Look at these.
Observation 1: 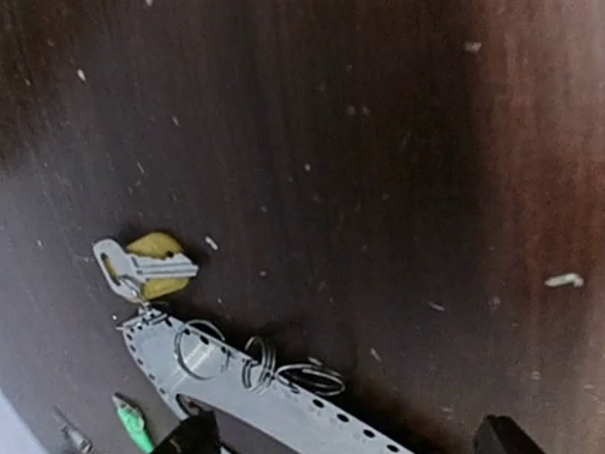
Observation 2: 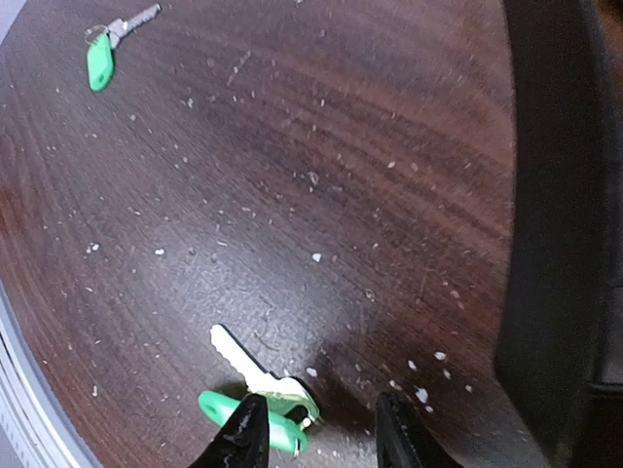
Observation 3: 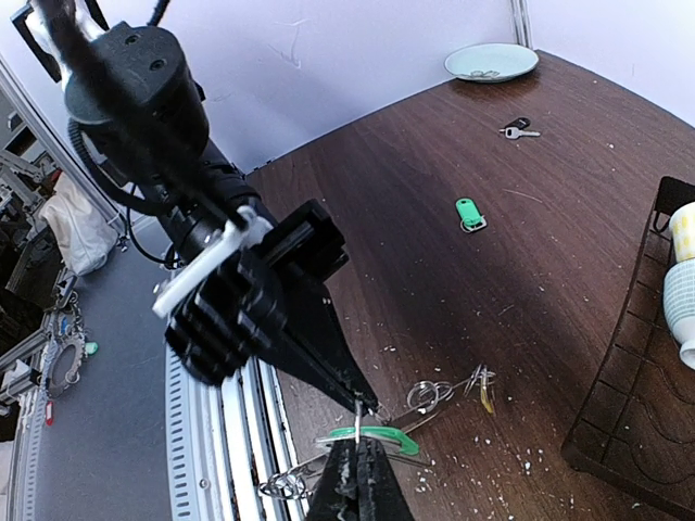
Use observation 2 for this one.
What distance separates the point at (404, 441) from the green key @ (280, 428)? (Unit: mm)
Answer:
50
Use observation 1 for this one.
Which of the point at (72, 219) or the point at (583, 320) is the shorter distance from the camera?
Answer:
point at (583, 320)
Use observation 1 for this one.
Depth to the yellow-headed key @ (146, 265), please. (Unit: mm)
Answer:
169
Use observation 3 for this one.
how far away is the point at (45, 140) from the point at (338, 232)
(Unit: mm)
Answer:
735
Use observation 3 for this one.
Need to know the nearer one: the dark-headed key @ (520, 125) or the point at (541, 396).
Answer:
point at (541, 396)
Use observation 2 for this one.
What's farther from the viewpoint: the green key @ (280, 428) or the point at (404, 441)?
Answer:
green key @ (280, 428)
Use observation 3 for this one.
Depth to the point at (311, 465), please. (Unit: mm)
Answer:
300
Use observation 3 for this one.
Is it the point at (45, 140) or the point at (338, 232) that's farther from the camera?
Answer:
point at (45, 140)
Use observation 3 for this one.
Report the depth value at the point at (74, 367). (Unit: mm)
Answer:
489
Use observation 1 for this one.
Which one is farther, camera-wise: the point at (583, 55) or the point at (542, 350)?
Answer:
point at (542, 350)
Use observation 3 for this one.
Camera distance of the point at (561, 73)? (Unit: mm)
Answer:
575
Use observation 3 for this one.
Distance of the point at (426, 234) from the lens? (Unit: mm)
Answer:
431
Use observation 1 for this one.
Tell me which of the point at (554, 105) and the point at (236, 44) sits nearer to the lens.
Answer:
point at (554, 105)
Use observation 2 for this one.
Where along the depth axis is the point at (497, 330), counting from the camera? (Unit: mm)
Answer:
95
